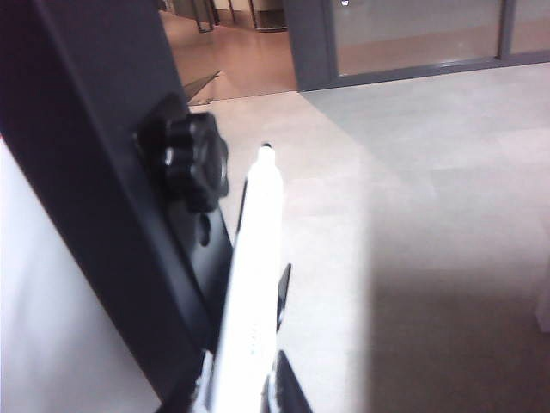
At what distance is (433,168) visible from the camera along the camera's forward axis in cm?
159.1

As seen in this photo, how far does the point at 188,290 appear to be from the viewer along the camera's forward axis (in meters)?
0.10

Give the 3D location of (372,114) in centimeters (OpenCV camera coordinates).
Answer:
(49.5, -48.3, 209.2)

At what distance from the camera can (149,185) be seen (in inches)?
3.34

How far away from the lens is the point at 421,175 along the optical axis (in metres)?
1.56

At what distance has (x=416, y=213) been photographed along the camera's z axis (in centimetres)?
137.5

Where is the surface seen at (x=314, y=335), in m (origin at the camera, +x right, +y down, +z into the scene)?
(0.095, 0.352, 1.061)

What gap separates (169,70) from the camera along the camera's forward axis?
3.60 inches

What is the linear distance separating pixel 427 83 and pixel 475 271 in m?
1.55

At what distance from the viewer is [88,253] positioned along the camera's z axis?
9.6 cm

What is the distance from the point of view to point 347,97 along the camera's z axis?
7.687ft

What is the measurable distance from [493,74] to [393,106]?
2.265 feet

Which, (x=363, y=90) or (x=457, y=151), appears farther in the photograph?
(x=363, y=90)

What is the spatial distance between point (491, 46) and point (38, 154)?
9.245 ft

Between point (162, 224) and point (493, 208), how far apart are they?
146.5 centimetres

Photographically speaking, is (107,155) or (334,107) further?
(334,107)

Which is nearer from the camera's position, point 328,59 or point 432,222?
point 432,222
